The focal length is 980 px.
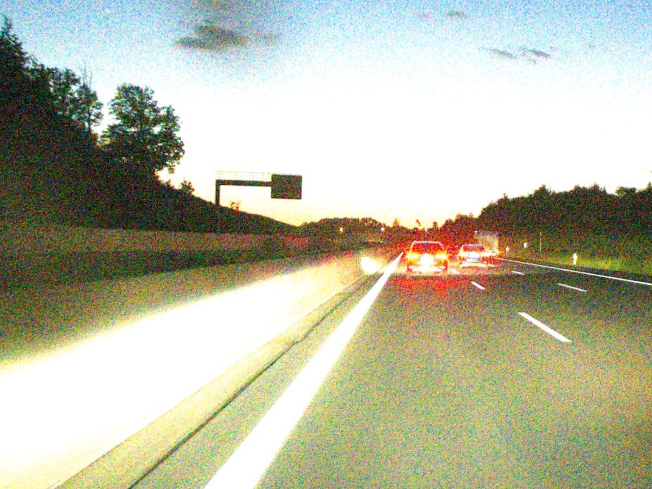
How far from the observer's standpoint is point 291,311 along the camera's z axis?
62.4 ft

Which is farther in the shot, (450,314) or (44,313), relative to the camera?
(450,314)

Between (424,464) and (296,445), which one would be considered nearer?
(424,464)

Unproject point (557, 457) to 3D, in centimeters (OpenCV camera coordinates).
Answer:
(167, 147, 700)

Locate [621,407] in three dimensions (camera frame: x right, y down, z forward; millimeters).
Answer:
(2783, 1475, 9070)

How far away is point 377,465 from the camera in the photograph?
683cm

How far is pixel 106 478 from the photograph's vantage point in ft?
21.9

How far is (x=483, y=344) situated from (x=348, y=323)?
170 inches

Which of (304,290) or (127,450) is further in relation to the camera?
(304,290)

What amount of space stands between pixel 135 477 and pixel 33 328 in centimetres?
114

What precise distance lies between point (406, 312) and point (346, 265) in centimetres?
1530

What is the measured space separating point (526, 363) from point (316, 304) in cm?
1108

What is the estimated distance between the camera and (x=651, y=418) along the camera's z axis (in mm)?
8512

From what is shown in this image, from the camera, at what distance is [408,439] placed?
7.72m

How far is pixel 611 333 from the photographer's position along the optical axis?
16685mm

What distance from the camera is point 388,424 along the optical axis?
844 centimetres

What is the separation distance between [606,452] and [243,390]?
4.41 m

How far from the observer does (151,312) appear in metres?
9.43

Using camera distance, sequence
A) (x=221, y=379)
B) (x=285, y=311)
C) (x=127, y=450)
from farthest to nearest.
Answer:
(x=285, y=311) → (x=221, y=379) → (x=127, y=450)

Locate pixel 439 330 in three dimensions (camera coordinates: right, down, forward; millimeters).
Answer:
(2003, 1455, 17225)

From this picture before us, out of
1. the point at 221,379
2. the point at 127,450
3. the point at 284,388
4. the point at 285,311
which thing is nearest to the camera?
the point at 127,450

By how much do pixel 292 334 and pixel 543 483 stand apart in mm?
10846

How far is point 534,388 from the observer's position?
417 inches
